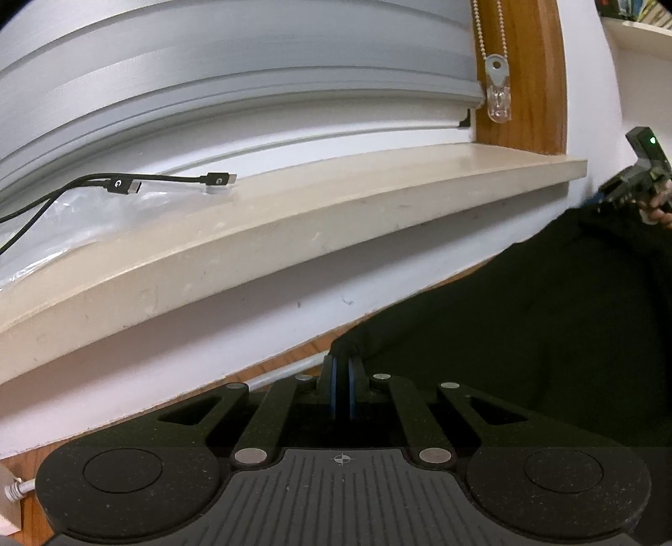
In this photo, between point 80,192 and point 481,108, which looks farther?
point 481,108

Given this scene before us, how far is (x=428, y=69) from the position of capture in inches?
10.57

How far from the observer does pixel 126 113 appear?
157mm

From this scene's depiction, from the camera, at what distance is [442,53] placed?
0.27 meters

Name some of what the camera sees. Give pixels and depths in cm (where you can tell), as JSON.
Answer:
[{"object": "white wall", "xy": [252, 327], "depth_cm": 20.7}, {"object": "black garment", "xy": [525, 327]}, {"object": "beige window sill", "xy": [294, 235]}]

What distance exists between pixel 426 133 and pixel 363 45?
0.14 meters

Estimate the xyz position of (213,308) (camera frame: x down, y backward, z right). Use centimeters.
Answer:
(1.3, -18.7, -8.0)

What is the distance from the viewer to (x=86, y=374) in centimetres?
15.1

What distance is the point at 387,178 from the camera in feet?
0.63

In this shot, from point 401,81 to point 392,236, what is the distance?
16.9 cm

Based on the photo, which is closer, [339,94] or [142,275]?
[142,275]

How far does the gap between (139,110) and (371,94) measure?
20.3cm

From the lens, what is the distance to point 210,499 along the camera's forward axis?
0.142ft

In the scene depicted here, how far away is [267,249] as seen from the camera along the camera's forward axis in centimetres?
14.3

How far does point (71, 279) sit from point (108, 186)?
6.8 cm

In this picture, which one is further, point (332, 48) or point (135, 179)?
point (332, 48)

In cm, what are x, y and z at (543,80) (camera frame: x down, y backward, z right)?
(-24.4, -24.8, 23.9)

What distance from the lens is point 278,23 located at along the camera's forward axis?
0.18m
